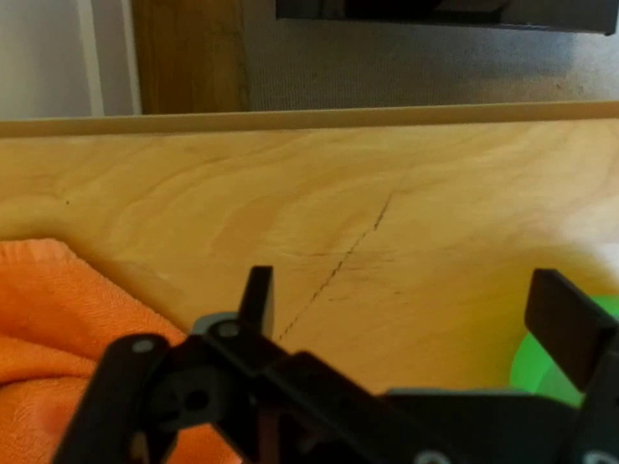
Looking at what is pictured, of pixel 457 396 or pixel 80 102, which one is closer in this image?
pixel 457 396

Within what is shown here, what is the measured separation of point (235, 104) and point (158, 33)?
0.200 m

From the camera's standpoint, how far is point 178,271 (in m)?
0.254

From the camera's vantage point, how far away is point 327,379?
0.294ft

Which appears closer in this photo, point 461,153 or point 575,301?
point 575,301

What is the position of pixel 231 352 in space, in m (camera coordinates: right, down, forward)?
(-0.018, 0.027, 0.106)

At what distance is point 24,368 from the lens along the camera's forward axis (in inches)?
8.66

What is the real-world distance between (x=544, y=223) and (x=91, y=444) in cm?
24.2

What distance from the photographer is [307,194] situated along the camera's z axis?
0.248m

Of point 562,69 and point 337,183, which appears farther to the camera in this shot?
point 562,69

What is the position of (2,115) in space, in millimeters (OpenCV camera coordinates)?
(-374, -143, 578)

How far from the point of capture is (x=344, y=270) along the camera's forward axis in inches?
10.11

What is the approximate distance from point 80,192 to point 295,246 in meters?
0.114

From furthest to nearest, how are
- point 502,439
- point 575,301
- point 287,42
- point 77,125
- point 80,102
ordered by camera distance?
point 287,42 > point 80,102 > point 77,125 > point 575,301 > point 502,439

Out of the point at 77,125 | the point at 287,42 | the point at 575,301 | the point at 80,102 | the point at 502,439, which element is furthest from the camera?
the point at 287,42

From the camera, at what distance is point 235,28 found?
93.2 cm

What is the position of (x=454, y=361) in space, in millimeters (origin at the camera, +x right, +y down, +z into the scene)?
(83, 74, 270)

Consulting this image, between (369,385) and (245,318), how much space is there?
17.0 centimetres

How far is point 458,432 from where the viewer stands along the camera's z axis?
0.085m

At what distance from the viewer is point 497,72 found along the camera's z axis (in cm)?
96.3

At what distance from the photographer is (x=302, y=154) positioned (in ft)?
0.799

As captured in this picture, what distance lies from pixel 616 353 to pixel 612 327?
2.6 cm

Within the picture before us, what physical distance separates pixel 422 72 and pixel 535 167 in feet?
2.537
